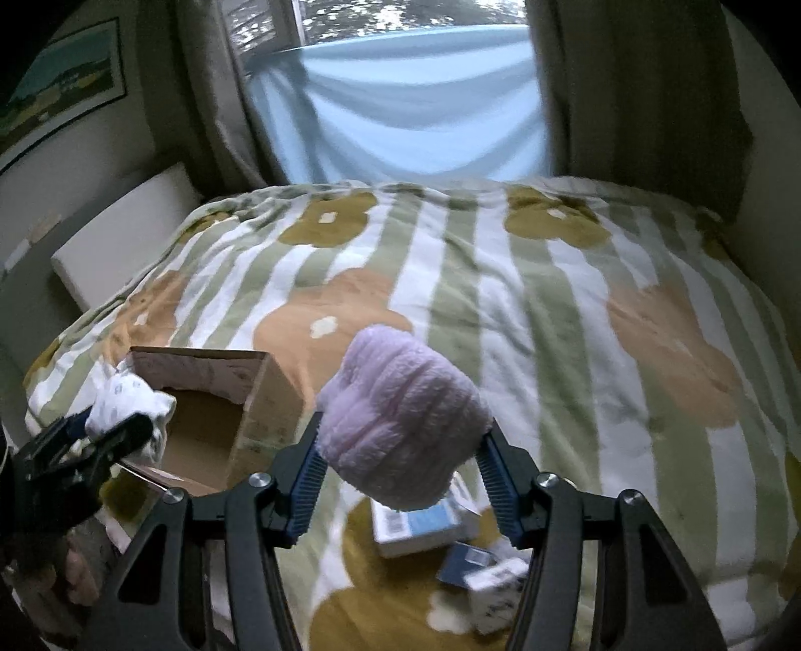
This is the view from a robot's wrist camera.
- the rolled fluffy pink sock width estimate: 6 cm.
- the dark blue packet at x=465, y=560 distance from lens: 19 cm.
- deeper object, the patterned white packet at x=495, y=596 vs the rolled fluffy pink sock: The patterned white packet.
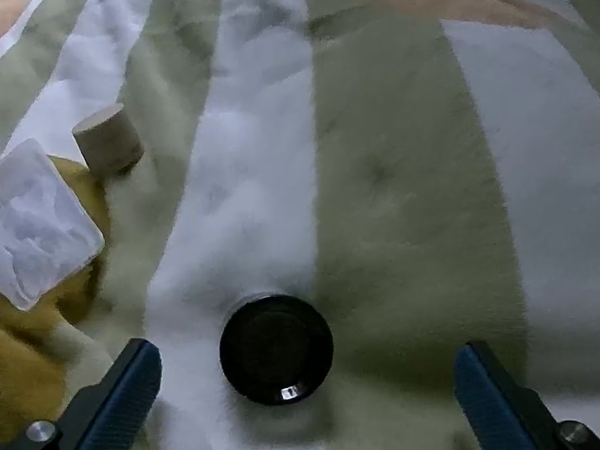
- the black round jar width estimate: 4 cm.
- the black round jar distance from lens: 12 cm.
